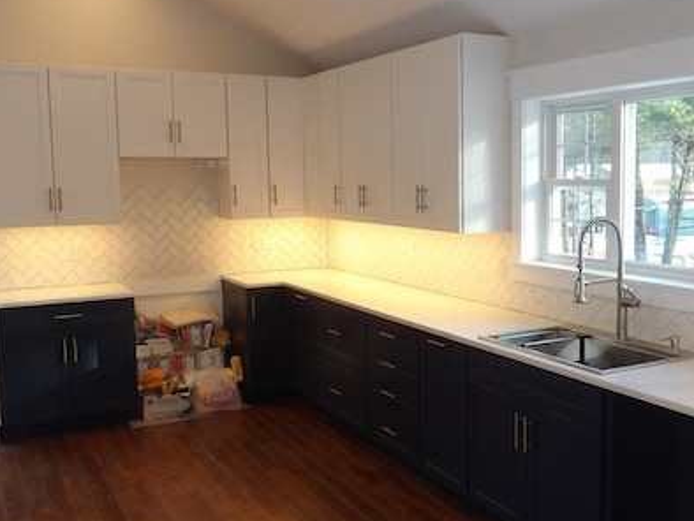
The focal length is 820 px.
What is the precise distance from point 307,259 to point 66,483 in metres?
2.57

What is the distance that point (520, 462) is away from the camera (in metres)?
3.40

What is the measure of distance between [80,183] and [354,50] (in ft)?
6.45

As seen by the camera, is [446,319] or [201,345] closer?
[446,319]

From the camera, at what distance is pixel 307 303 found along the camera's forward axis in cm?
545

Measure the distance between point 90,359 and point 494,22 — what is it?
319 cm

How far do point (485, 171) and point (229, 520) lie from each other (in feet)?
6.95

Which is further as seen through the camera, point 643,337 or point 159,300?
point 159,300

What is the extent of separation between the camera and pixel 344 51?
5590 millimetres

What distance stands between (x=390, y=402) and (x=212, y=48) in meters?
2.98

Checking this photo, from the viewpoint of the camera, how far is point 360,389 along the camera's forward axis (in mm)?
4749

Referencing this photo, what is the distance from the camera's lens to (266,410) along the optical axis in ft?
18.4

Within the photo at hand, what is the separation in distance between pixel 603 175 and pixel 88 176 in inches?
129

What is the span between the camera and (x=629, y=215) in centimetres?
371

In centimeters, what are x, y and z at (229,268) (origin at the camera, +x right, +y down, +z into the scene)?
(-86, 6, 618)

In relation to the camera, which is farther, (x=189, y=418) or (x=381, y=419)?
(x=189, y=418)

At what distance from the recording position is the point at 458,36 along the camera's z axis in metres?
4.12

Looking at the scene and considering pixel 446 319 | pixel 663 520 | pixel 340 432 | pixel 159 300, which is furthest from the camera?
pixel 159 300

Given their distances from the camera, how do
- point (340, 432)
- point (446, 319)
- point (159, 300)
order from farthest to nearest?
point (159, 300) > point (340, 432) > point (446, 319)

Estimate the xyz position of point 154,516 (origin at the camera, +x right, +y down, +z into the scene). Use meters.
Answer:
(-0.90, 1.21, 3.99)

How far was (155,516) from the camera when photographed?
3.99 metres

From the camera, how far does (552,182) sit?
4.13 meters

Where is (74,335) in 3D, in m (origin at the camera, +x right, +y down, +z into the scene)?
(-1.67, 0.46, 5.25)
